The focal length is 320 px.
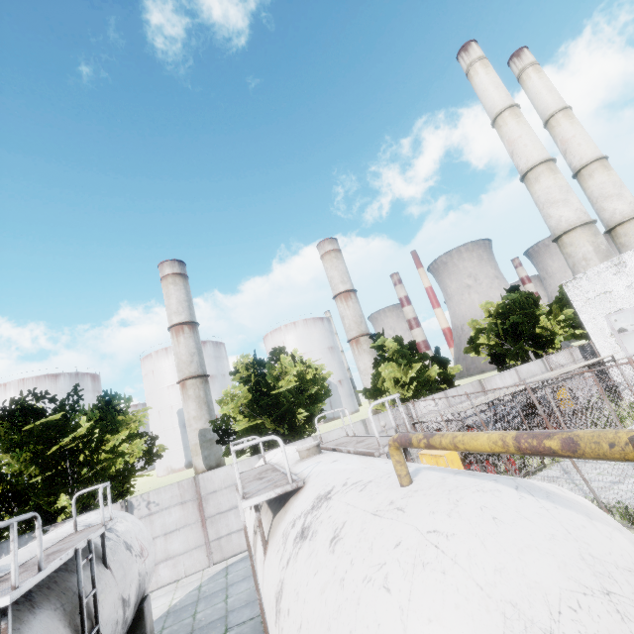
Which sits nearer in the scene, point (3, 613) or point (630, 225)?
point (3, 613)

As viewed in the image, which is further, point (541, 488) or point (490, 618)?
point (541, 488)

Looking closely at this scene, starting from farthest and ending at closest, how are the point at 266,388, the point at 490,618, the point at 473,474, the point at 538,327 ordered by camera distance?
the point at 538,327, the point at 266,388, the point at 473,474, the point at 490,618

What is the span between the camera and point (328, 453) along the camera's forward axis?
6.75 m

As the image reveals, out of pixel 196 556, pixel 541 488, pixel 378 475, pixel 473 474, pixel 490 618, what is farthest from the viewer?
pixel 196 556

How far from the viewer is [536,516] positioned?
222 cm

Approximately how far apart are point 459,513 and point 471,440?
0.66 meters

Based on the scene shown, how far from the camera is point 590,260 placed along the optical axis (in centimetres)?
2383

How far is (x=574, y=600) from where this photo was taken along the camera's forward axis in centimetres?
178

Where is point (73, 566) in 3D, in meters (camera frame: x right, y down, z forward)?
(-4.56, 4.68, 5.95)

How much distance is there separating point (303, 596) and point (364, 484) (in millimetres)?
1151

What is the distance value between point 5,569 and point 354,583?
6665 millimetres

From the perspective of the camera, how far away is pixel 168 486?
1461cm

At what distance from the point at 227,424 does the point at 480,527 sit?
21496 mm

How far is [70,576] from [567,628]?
758 cm

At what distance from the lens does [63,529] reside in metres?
7.66

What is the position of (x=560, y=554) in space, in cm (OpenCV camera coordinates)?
(153, 149, 199)

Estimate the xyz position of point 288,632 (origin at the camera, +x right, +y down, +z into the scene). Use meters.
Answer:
(-0.26, 2.90, 2.92)

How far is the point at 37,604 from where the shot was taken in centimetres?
468

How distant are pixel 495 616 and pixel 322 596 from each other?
53.7 inches

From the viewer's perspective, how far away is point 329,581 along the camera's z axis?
2.59 metres

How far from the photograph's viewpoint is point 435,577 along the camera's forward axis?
1.98 metres

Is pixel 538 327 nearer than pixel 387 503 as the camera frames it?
No
